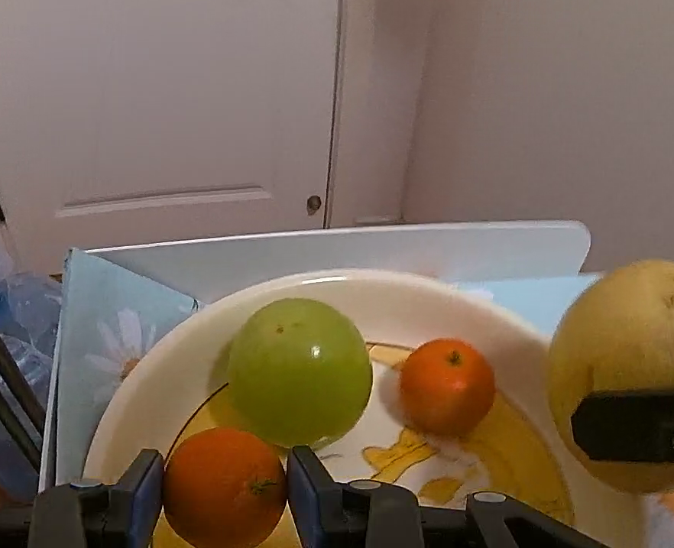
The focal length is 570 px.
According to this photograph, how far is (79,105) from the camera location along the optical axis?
3.434 feet

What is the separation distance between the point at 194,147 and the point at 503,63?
67.2 centimetres

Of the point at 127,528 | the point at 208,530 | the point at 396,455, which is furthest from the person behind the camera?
the point at 396,455

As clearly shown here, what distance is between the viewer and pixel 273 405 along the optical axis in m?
0.189

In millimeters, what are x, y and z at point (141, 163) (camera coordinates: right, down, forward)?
(-419, -248, 1182)

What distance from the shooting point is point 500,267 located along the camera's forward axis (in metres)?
0.303

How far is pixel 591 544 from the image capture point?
0.260 feet

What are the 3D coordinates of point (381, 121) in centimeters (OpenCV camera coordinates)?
(10.8, -34.2, 125.7)

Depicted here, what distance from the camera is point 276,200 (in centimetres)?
134.4

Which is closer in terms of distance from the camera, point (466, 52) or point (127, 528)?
point (127, 528)

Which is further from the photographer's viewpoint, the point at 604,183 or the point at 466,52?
the point at 466,52

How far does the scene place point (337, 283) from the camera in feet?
0.810

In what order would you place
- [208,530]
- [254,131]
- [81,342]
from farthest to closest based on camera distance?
1. [254,131]
2. [81,342]
3. [208,530]

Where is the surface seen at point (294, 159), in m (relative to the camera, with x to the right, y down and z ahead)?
(-0.091, -0.261, 1.277)

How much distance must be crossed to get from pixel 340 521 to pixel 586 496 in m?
0.149

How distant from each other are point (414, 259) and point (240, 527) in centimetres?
18.5

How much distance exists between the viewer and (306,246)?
263 mm

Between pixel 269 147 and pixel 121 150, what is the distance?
0.322 m

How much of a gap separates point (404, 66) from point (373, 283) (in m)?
1.032

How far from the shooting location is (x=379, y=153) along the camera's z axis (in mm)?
1317

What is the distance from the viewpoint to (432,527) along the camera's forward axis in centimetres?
9.5

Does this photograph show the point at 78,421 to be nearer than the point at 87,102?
Yes

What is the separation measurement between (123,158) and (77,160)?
102mm
